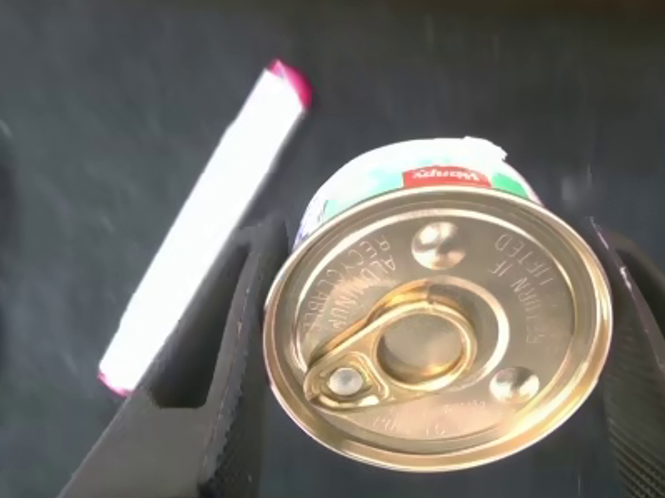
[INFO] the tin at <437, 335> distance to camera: 4.4 inches
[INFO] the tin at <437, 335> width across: 2.7 inches
